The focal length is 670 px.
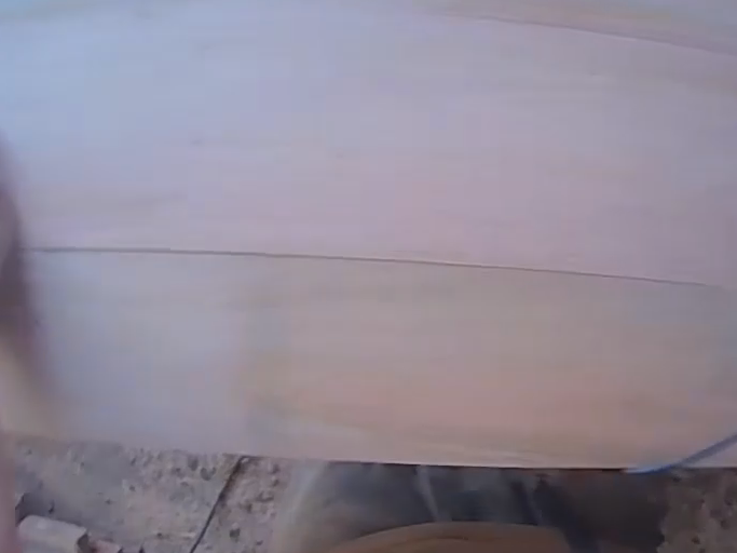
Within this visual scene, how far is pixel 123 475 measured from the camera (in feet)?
4.375

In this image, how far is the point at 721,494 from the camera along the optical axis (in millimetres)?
1283

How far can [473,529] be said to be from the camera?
1.997 feet

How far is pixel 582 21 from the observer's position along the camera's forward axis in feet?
1.292

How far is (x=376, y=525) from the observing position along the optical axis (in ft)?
2.035

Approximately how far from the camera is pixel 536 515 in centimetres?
65.4

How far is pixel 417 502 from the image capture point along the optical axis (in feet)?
2.140

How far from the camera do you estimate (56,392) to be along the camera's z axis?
18.39 inches
